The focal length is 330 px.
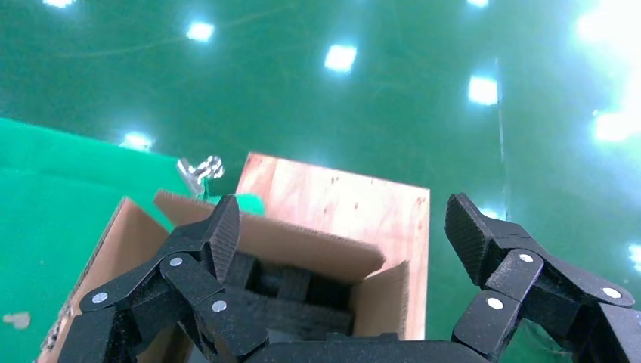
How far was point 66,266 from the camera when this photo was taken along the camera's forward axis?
430 mm

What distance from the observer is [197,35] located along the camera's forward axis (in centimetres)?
60.8

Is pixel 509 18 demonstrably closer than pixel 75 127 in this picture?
No

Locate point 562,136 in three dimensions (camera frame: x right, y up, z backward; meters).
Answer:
(0.459, 0.093, -0.624)

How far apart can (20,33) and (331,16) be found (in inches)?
21.76

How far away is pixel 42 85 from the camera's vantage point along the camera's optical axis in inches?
20.91

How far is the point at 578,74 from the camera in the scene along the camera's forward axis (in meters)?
0.68

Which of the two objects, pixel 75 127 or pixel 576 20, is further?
pixel 576 20

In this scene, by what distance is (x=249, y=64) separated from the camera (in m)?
0.60

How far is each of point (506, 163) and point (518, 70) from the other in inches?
8.70

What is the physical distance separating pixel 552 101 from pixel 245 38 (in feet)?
2.01

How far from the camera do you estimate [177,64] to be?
57.9 cm

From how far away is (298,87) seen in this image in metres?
0.59

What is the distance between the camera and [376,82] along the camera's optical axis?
615mm

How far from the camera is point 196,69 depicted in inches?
22.84

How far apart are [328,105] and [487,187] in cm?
31.0

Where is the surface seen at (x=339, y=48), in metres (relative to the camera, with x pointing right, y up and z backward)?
(0.031, 0.264, -0.633)

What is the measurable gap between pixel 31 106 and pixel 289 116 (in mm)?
406

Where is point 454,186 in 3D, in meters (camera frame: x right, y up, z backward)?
(0.224, -0.002, -0.559)

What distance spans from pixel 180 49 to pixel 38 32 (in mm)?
241
